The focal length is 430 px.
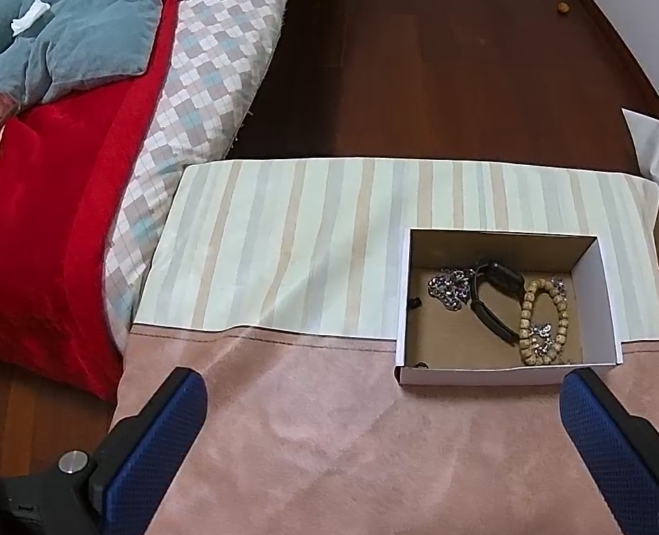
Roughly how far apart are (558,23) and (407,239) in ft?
4.989

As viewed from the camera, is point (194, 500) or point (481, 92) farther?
point (481, 92)

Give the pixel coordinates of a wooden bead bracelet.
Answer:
(545,320)

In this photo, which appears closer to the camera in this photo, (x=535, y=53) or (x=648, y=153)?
(x=648, y=153)

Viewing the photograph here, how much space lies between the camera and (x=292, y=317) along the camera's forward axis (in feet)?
1.333

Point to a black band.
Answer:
[493, 289]

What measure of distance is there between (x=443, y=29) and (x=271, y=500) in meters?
1.480

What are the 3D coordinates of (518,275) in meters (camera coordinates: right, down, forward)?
(0.170, 0.008, 0.363)

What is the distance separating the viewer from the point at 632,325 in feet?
1.159

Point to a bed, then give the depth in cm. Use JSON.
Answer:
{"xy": [26, 106], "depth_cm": 59.0}

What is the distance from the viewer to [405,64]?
1.230 meters

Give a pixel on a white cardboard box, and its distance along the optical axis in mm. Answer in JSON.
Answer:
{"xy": [595, 289], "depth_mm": 330}

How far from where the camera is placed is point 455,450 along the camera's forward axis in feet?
1.101

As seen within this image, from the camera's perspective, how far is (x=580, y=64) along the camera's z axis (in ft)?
3.806

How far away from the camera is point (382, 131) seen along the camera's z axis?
1.106m

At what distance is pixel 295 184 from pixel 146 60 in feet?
1.112

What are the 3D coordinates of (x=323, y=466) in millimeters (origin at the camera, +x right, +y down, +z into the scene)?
(-9, 173, 346)

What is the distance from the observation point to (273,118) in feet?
3.863

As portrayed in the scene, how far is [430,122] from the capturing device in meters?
1.103

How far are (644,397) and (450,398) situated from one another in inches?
7.79

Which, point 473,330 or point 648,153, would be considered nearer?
point 473,330
